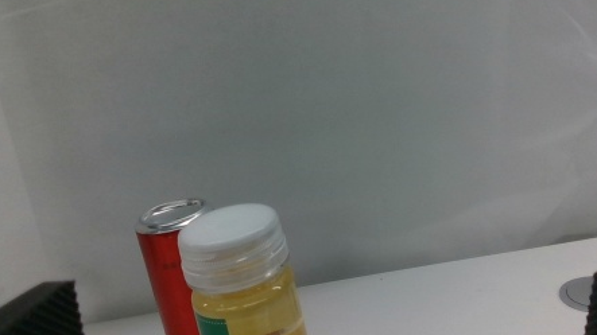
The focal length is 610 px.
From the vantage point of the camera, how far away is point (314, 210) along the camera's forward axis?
0.619 meters

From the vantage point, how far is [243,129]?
59.0 centimetres

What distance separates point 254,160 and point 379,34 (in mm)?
171

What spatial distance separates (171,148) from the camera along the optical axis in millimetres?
593

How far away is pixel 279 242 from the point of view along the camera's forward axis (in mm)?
228

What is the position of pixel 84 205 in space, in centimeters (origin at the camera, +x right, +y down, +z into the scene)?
(-21.1, 3.7, 60.6)

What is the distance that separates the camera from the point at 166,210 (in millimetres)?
457

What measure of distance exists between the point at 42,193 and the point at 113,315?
14.8 centimetres

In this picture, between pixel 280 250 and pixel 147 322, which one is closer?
pixel 280 250

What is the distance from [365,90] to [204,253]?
0.390 meters

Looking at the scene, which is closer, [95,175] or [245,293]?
[245,293]

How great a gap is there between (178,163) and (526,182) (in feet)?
1.155

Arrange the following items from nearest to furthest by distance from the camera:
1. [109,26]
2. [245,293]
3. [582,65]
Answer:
[245,293] → [109,26] → [582,65]

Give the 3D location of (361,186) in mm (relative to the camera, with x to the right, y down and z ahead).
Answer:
(64, 19, 613)

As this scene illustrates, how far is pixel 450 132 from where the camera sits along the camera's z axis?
0.601 metres

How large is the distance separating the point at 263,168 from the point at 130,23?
18.4 centimetres

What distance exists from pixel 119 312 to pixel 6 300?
11.4 centimetres

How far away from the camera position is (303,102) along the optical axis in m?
0.584

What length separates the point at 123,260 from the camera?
2.051 feet

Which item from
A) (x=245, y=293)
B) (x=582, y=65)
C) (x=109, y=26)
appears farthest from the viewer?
(x=582, y=65)

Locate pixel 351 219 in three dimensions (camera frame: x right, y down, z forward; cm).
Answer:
(5.4, 5.4, 62.3)

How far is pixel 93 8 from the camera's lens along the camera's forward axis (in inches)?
21.64

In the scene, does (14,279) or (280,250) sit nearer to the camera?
(280,250)
